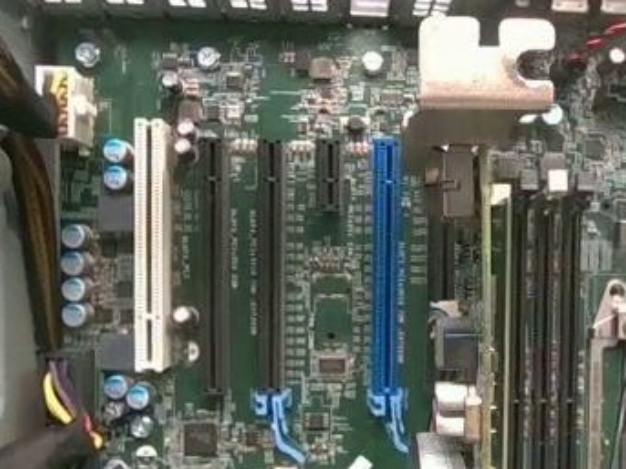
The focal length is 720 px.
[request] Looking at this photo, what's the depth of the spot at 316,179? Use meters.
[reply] 0.256 meters.
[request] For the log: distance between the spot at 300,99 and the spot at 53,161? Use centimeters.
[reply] 8.8 centimeters.
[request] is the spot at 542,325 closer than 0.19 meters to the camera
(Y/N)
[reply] N.
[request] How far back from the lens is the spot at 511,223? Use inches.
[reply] 10.1 inches.
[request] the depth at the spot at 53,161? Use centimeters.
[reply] 26.6 centimeters.
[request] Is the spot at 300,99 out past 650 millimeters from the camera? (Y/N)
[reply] N.
